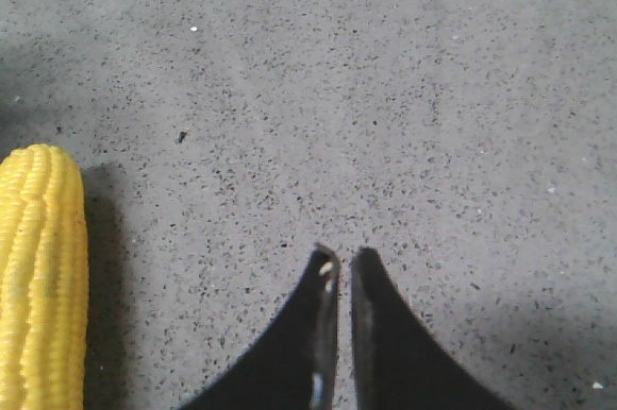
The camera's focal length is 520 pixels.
The corn lies roughly 0.16 m from the fingertips.
